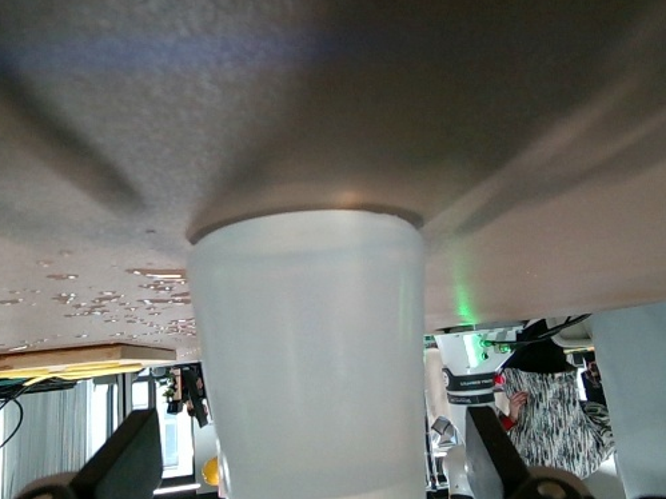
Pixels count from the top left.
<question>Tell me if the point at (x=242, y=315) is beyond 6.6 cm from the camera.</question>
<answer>yes</answer>
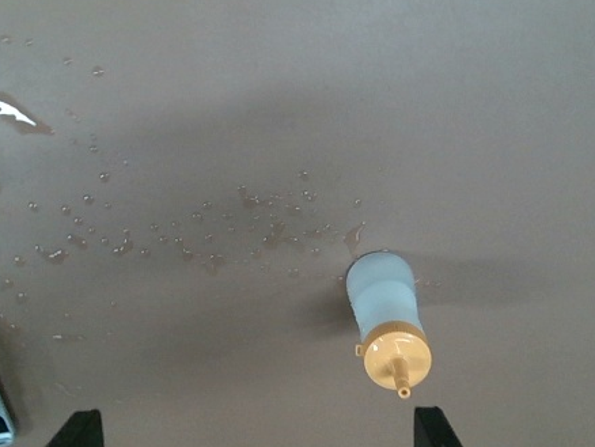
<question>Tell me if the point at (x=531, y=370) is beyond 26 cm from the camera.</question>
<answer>yes</answer>
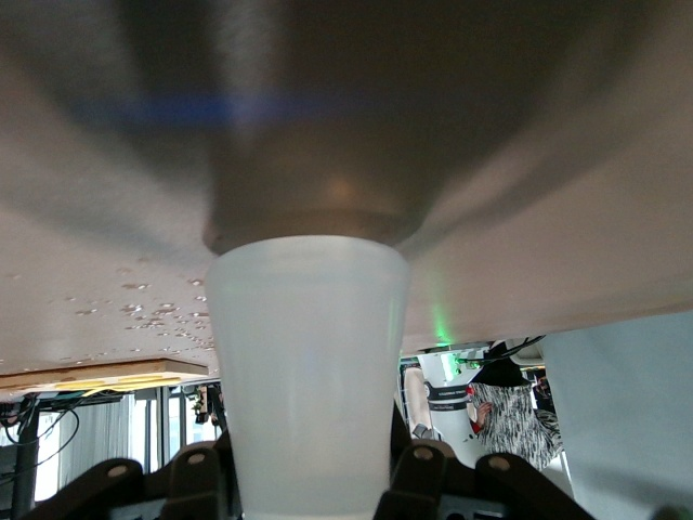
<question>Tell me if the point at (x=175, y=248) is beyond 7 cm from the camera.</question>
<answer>yes</answer>
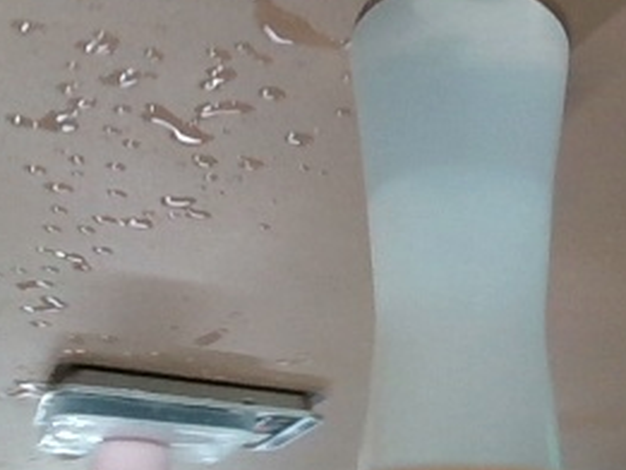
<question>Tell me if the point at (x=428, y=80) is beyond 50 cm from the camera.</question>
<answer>no</answer>
